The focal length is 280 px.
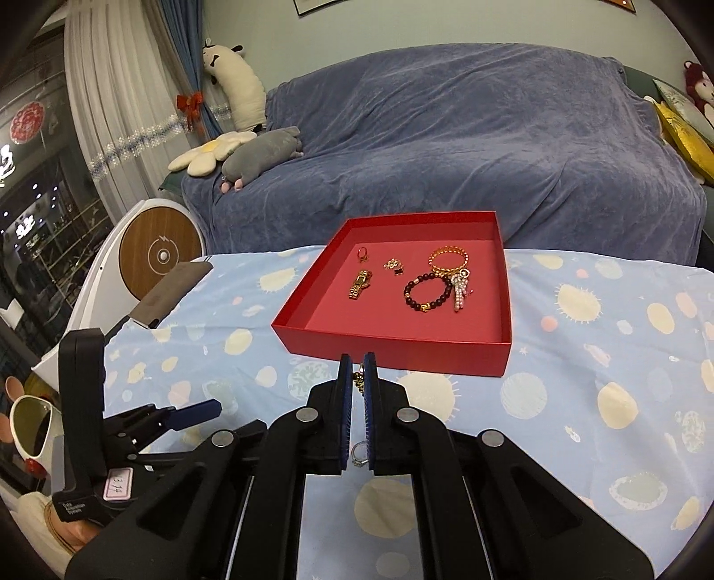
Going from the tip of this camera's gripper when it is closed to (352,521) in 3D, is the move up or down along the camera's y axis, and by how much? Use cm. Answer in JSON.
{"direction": "down", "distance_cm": 14.2}

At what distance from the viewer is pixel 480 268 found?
0.34m

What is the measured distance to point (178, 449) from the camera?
224 millimetres

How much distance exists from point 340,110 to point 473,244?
119.3 centimetres

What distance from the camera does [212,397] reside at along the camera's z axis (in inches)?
11.05

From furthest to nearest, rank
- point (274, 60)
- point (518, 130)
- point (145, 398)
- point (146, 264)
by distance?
point (274, 60)
point (146, 264)
point (518, 130)
point (145, 398)

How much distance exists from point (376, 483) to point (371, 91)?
4.483 ft

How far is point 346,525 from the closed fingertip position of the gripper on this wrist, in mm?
147

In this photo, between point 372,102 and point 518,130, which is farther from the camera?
point 372,102

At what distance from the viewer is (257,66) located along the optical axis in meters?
1.30

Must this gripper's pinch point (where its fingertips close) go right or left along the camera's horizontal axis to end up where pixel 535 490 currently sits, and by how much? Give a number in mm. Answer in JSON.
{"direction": "right", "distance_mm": 41}

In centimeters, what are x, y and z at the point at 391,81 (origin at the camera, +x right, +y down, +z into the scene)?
(15.3, -93.2, 96.8)

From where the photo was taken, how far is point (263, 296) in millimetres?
415

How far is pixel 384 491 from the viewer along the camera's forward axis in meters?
0.17

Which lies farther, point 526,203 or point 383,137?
point 383,137

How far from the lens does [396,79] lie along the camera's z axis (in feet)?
3.14

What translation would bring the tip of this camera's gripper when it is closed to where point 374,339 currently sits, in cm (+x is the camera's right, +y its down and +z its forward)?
(1.4, 0.7, 10.9)

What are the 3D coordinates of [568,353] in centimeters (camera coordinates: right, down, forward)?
(20.8, 6.3, 20.7)

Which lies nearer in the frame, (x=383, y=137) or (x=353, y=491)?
(x=353, y=491)

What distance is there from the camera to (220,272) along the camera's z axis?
531 mm

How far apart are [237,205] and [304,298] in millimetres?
919

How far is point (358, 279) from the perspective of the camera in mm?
374

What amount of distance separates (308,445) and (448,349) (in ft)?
0.56

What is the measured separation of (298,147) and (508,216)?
1068 mm

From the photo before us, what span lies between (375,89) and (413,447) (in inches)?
53.03

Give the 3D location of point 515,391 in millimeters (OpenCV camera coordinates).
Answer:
(142, 92, 205)

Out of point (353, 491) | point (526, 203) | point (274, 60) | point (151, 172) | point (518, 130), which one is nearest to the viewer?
point (353, 491)
